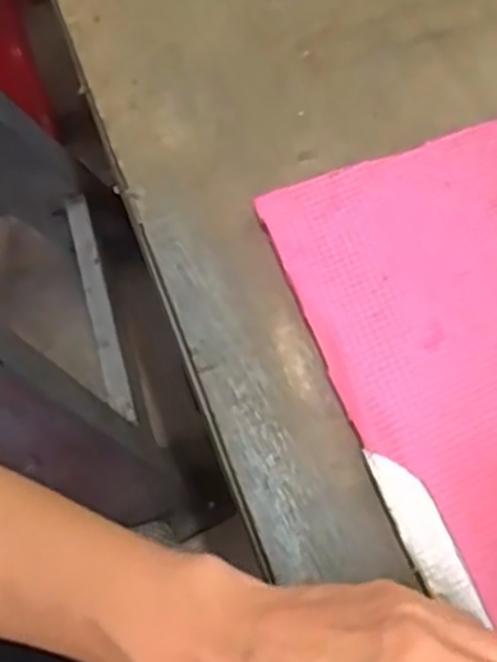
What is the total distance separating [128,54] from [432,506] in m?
0.293

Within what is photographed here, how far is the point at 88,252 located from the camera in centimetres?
101.7

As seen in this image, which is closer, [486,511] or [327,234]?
[486,511]

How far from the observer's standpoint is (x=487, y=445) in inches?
15.07

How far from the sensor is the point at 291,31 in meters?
0.484

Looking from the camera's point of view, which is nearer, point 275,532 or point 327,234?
point 275,532

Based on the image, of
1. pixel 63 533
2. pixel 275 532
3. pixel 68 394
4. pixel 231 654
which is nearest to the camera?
pixel 231 654

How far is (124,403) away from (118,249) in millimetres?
344

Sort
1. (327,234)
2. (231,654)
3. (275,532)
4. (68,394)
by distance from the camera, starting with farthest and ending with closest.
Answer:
(68,394) > (327,234) > (275,532) > (231,654)

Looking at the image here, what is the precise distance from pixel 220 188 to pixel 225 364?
0.100 metres

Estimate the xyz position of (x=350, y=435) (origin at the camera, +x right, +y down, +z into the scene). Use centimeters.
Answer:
(4.8, 4.9, 39.8)

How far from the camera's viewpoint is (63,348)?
1.121 metres

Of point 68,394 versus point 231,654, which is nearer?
point 231,654

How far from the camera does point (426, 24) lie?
48.1 cm

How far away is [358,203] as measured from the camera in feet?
1.412

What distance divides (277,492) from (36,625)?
0.120 meters

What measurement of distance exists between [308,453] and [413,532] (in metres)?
0.060

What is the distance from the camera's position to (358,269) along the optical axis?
1.370ft

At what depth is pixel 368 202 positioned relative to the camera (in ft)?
1.413

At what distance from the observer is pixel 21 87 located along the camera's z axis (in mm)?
1217

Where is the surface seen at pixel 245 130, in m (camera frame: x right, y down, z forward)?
(-0.001, -0.110, 0.464)

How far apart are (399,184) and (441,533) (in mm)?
177

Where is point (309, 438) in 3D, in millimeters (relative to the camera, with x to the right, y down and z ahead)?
(29, 51, 401)
